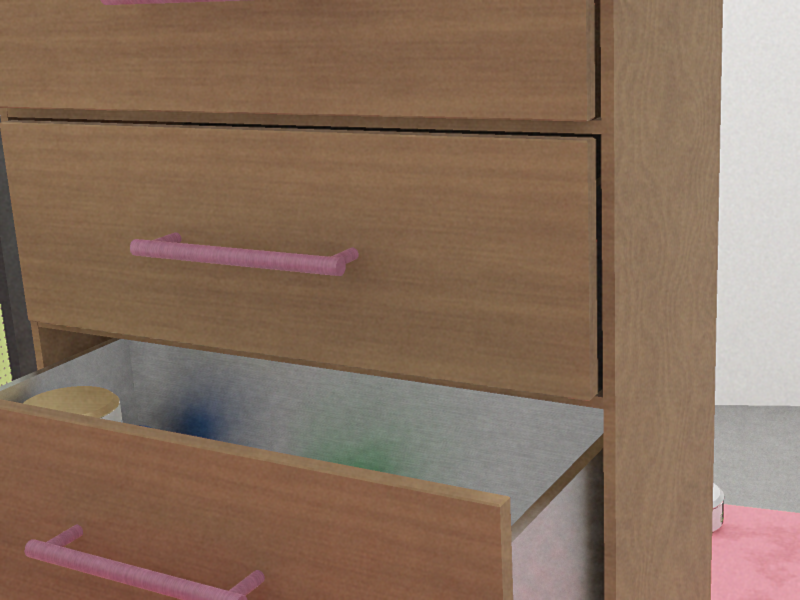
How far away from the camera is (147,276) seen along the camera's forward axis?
838 millimetres

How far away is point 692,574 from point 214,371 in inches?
15.56

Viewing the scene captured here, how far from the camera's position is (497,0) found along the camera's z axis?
25.74 inches

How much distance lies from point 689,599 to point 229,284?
1.330 feet

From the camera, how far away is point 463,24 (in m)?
0.67

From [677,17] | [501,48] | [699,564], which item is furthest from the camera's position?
[699,564]

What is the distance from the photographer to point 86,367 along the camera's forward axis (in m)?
0.95

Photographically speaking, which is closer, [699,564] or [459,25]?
[459,25]

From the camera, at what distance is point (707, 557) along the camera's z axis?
91.7 cm

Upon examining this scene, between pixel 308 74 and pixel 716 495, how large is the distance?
707mm

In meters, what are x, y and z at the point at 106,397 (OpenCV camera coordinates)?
(-0.215, 0.071, 0.883)

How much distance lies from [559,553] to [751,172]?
3064 mm

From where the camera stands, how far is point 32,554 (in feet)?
2.40

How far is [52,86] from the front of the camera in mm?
834

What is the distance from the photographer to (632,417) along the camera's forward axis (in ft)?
2.38

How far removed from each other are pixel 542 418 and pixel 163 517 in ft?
0.86

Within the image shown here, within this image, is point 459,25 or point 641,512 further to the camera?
point 641,512

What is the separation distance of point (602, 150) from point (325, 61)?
0.579 feet

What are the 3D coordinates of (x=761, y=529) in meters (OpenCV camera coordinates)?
(0.366, 0.232, 1.223)

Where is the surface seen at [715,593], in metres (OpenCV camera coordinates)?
(0.290, 0.270, 1.110)

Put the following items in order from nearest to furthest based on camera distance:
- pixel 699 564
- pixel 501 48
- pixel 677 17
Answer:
1. pixel 501 48
2. pixel 677 17
3. pixel 699 564

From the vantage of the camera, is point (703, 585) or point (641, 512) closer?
point (641, 512)

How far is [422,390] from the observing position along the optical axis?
2.826 ft
